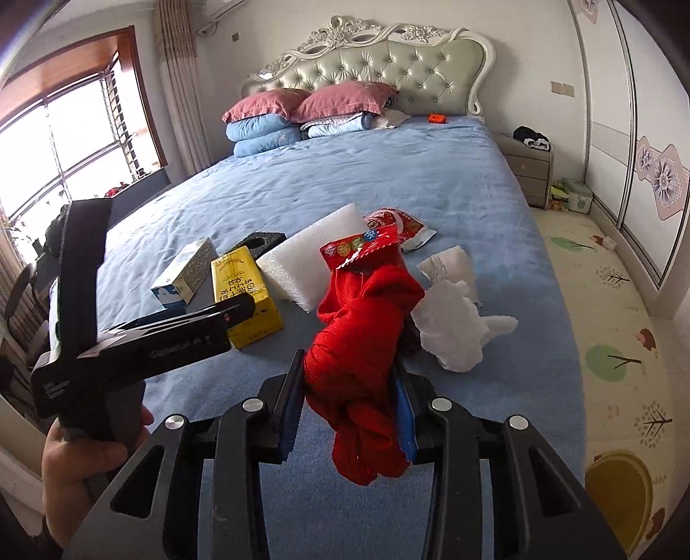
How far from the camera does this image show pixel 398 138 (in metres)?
0.940

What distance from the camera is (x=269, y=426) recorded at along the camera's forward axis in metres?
0.070

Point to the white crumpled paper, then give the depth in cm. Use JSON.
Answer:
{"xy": [457, 328], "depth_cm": 14.1}

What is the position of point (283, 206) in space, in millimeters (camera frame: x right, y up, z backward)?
(-119, 167, -502)

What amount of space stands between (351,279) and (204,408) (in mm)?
155

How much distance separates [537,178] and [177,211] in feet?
6.273

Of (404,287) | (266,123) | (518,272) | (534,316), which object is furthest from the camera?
(266,123)

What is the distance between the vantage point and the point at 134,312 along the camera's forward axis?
12.53 inches

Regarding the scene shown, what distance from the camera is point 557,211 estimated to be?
4.247ft

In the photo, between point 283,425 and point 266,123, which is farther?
point 266,123

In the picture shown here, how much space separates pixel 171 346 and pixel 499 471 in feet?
0.462

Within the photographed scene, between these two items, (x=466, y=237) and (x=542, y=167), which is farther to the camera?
(x=542, y=167)

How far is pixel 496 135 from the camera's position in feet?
4.217

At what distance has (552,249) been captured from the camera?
1019 mm

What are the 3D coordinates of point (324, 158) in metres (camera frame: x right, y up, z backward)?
(-0.066, 0.449, -0.821)

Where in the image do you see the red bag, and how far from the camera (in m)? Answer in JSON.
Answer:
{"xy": [362, 345], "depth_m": 0.102}

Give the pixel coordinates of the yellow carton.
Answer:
[244, 293]

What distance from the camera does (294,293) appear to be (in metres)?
0.202

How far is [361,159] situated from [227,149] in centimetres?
208.1

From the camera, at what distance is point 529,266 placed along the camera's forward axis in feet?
0.806
